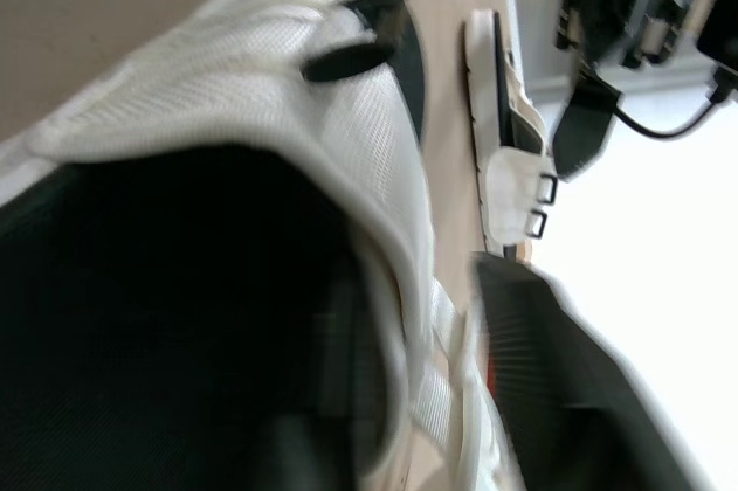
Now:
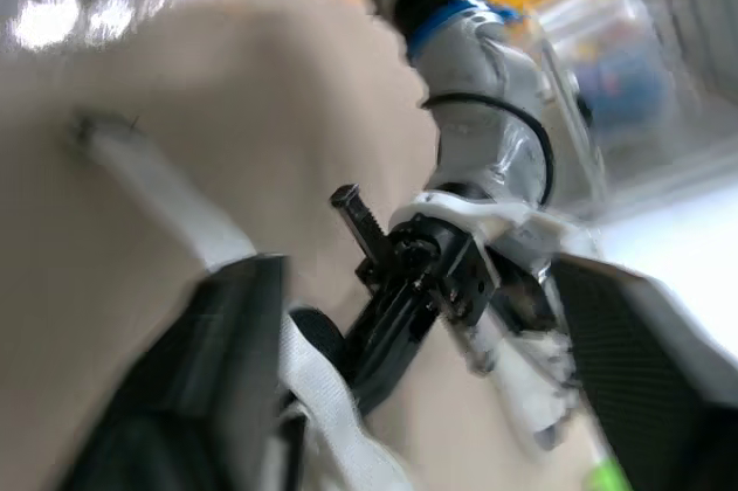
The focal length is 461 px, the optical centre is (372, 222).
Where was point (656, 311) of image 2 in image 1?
on the gripper
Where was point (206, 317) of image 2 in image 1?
on the gripper
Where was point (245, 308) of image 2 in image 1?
on the gripper
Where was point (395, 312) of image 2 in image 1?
moved
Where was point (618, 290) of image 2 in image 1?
on the gripper
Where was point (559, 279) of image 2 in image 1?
on the gripper
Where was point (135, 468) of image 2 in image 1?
on the gripper
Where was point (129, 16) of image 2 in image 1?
out of view
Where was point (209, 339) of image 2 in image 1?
on the gripper
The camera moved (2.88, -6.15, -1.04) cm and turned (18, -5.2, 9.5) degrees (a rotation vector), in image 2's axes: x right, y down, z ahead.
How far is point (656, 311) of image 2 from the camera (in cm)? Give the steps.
In image 1: it moves with the camera, so can't triangulate
Depth ≈ 6.9 cm
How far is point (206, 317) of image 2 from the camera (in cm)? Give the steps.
In image 1: it moves with the camera, so can't triangulate
Depth ≈ 6.7 cm
